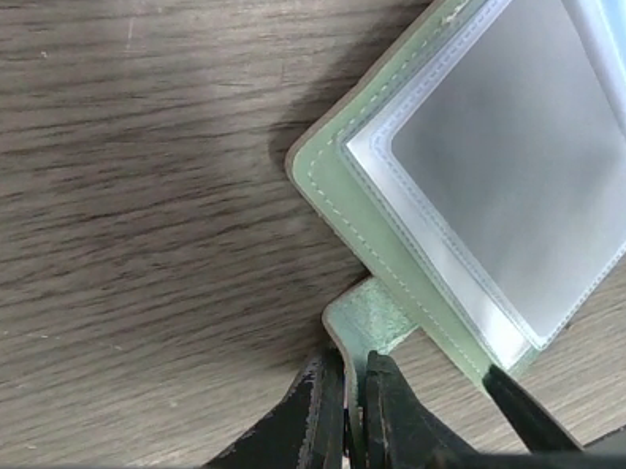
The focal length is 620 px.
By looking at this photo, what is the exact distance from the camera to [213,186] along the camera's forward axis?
122 mm

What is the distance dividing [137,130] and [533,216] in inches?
3.83

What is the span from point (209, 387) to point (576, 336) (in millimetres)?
123

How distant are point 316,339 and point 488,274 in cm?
4.7

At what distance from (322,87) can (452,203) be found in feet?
0.14

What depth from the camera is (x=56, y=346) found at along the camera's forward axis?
120mm

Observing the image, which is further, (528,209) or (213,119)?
(528,209)

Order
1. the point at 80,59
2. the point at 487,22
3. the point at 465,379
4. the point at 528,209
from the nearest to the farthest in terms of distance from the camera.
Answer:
the point at 80,59
the point at 487,22
the point at 528,209
the point at 465,379

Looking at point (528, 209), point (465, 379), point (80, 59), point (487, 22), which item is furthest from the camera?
point (465, 379)

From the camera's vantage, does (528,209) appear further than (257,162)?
Yes

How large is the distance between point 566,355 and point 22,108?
0.17 meters

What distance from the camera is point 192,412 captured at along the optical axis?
139mm

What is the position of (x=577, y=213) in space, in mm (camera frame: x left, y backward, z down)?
(-71, -162, -6)

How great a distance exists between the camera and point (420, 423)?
0.299 ft

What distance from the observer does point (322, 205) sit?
13.0 cm

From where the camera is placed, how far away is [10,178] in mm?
106

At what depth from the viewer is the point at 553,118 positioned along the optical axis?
14.7cm

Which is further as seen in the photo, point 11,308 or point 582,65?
point 582,65

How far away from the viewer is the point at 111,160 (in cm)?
11.2

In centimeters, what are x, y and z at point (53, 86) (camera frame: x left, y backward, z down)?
(4.1, -10.4, -2.3)

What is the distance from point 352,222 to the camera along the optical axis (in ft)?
0.44

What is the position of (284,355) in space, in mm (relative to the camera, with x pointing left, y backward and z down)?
(6, -145, 28)

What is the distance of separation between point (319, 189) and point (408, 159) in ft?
0.07
